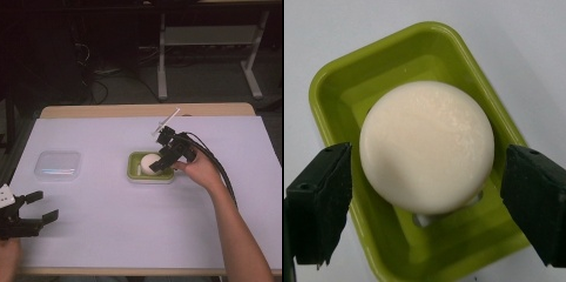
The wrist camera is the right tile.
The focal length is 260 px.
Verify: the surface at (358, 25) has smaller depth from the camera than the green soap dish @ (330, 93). No
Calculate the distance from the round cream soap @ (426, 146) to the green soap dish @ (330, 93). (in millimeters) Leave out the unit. 72
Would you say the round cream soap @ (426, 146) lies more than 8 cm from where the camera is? Yes
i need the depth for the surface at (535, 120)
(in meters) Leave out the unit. 0.169
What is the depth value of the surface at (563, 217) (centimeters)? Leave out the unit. 7.0
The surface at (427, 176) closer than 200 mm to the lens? Yes
